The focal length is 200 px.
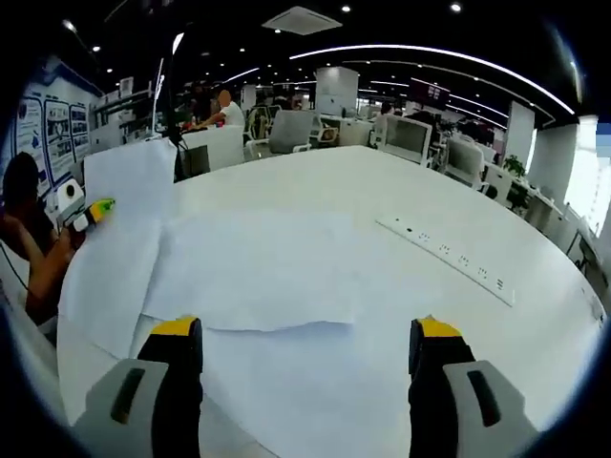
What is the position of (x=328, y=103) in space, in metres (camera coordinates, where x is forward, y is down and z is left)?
(4.861, -3.653, -0.655)

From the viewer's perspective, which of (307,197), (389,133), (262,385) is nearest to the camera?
(262,385)

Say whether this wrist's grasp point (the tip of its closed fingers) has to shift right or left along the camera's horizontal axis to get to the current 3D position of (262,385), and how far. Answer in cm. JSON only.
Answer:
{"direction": "left", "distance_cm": 4.7}

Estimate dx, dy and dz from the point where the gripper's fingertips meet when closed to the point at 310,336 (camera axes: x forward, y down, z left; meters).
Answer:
(0.039, 0.041, 0.007)

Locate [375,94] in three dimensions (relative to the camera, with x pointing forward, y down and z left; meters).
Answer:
(4.663, -4.039, -2.058)

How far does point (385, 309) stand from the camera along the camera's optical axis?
191 millimetres

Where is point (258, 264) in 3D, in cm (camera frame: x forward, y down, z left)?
(24.1, 4.1, 5.9)

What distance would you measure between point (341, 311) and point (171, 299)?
0.190 meters

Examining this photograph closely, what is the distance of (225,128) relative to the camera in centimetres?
173.7

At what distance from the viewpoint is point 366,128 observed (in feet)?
10.579

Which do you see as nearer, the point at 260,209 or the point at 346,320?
the point at 346,320

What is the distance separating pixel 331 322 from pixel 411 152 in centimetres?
188.3

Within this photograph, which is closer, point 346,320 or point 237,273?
point 346,320

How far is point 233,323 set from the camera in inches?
6.73

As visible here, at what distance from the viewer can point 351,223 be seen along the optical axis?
326 millimetres

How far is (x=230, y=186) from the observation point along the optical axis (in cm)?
43.9

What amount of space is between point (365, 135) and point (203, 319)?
384.5 cm

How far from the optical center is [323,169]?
21.92 inches

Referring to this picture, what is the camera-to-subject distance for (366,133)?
10.805 ft

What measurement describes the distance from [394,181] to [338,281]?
0.418 m

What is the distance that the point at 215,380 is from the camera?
4.77 inches

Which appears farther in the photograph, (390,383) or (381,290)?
(381,290)

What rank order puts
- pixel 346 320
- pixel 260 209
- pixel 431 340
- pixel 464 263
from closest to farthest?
pixel 431 340
pixel 346 320
pixel 464 263
pixel 260 209

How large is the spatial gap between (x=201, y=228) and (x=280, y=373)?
0.252 metres

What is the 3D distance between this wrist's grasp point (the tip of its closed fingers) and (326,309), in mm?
69

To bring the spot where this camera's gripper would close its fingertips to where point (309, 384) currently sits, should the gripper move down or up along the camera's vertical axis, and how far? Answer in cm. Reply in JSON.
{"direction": "down", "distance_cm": 6.8}

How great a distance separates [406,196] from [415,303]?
32.3 cm
